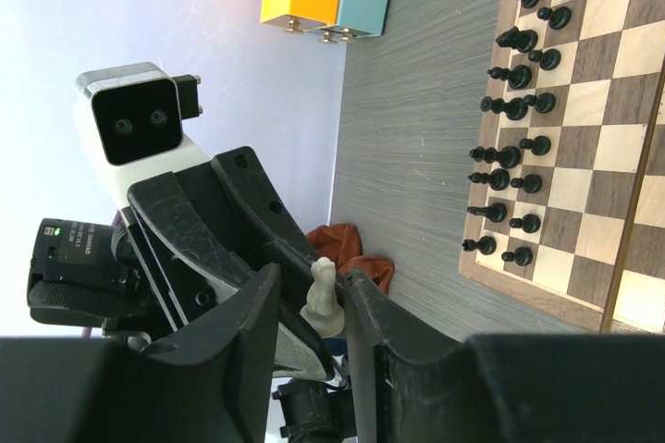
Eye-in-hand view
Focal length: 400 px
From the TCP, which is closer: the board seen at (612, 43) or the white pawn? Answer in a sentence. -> Of the board seen at (612, 43) and the white pawn, the fingers are closer to the white pawn.
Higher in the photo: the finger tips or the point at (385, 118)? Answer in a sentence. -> In the photo, the point at (385, 118) appears higher than the finger tips.
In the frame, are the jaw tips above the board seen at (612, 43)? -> No.
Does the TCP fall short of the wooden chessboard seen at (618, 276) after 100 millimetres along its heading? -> No.
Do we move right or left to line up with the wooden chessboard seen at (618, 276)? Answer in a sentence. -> Horizontally, the wooden chessboard seen at (618, 276) is offset from the gripper to the right.
